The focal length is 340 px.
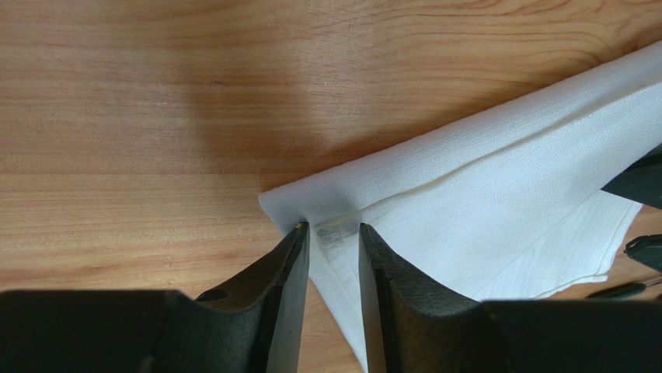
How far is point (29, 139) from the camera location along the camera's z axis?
101mm

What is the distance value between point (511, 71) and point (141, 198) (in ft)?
0.515

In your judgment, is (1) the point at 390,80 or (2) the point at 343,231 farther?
(2) the point at 343,231

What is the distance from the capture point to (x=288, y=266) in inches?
3.74

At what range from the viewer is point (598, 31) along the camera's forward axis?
14.1 centimetres

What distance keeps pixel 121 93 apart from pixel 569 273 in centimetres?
34.6

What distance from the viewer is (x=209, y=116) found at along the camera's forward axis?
11.3 centimetres

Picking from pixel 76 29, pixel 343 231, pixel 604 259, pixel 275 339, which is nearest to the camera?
pixel 275 339

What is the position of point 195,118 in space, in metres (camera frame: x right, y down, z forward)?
(-0.047, -0.024, 0.112)

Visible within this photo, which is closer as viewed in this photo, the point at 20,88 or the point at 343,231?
the point at 20,88

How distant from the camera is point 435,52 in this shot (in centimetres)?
12.4

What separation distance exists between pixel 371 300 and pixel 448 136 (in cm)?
8.3

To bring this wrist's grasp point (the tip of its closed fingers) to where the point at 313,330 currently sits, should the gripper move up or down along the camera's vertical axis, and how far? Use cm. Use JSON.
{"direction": "down", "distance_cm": 7.8}

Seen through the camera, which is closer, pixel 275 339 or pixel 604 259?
pixel 275 339

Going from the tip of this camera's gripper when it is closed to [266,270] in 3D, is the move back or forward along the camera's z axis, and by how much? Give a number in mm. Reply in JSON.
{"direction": "back", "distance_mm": 58}

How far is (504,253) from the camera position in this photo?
22.1cm

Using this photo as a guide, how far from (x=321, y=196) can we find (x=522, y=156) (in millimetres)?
101

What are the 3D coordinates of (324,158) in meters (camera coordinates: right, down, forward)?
(-0.005, -0.013, 0.139)

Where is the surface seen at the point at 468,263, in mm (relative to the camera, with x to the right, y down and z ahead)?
(85, 48, 216)

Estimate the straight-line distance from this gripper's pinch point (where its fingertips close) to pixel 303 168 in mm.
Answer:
32

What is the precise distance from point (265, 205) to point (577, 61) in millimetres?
151

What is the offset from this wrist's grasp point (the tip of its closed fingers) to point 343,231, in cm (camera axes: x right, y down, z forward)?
(0.5, 0.2, 1.3)

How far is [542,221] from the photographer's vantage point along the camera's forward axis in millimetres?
208

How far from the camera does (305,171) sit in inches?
5.52

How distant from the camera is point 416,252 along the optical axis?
0.632ft

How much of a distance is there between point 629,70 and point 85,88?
21.2 centimetres

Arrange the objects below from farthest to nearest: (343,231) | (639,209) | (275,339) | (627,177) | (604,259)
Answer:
(604,259), (639,209), (627,177), (343,231), (275,339)
